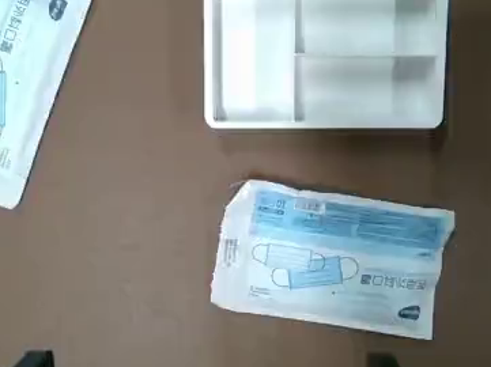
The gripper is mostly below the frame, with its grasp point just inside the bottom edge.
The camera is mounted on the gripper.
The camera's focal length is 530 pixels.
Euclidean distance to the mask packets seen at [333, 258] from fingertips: 41.7 cm
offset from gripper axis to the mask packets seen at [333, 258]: right 9.9 cm, down 7.3 cm
